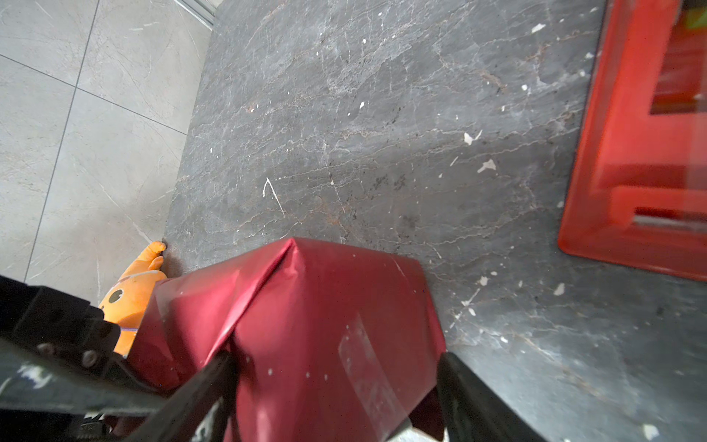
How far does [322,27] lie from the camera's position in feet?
1.015

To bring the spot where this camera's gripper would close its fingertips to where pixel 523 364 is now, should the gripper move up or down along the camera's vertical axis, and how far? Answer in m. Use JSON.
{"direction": "down", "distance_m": 0.026}

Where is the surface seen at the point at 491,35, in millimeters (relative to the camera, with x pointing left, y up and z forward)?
(-113, 128, 182)

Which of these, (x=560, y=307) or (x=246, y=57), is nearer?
(x=560, y=307)

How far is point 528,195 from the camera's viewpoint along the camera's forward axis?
153 millimetres

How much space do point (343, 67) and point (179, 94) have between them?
1.744ft

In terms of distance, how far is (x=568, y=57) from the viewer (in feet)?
0.498

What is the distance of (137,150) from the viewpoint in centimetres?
55.9

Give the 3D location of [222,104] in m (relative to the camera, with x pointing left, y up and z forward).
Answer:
(0.215, 0.204, 0.459)

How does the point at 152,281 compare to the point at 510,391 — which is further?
the point at 152,281

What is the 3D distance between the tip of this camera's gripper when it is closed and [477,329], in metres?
0.111

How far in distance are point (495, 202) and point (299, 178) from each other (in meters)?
0.200

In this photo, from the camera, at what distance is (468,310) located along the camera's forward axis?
0.533 ft

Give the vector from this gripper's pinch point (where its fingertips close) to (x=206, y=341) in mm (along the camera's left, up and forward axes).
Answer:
(50, 7, 1)

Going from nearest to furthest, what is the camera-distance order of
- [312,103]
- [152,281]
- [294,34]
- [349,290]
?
[349,290] < [312,103] < [294,34] < [152,281]

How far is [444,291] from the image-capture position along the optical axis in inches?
6.84

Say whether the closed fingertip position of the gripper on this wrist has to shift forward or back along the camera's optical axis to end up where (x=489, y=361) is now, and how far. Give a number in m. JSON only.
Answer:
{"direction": "forward", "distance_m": 0.057}

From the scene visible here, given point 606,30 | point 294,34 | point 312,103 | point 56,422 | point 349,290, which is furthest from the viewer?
point 294,34

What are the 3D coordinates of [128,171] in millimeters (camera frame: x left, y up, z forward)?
(468, 106, 551)

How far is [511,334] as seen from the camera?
147 millimetres

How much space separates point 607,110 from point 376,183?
0.145 metres

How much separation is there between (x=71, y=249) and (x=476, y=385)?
28.44 inches

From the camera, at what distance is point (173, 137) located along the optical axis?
60.8cm

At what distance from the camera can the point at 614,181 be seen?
9.8 cm

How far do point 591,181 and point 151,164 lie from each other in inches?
28.90

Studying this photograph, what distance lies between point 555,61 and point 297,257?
7.78 inches
